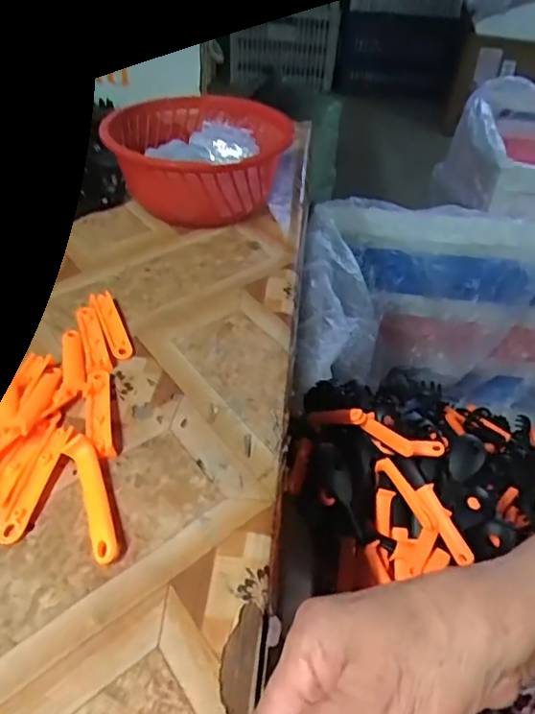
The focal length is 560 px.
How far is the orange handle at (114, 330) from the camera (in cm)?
42.5
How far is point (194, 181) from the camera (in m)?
0.529
